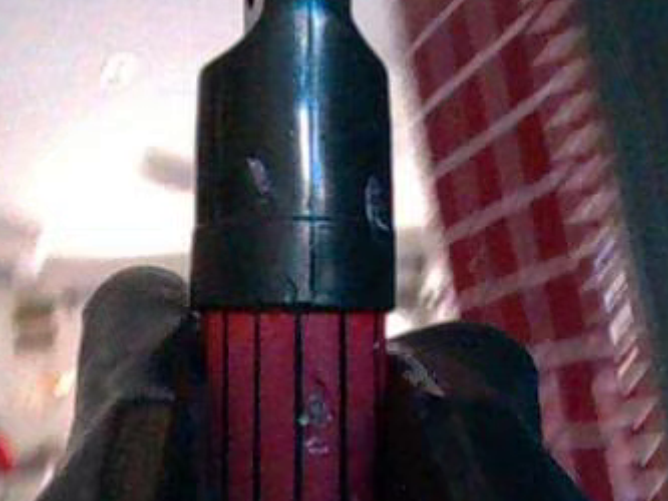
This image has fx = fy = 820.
Prompt: What is the true 3D distance from the spot at (414, 455) to the spot at (317, 405)?
Response: 1.2 cm

Prompt: how far away is the spot at (321, 181) from the camera in this shot
Response: 8.7 cm

Prompt: what is distance of the spot at (578, 221) to the camera
Response: 54.0 cm

Prompt: I want to know how far the spot at (334, 165) is from the spot at (578, 221).
Response: 47.7 cm

Prompt: In three-dimensional space, how far apart are the spot at (321, 181) and the spot at (267, 369)?
Response: 2.1 cm

Prompt: Camera-to-spot at (334, 165) range?
Response: 8.8 cm

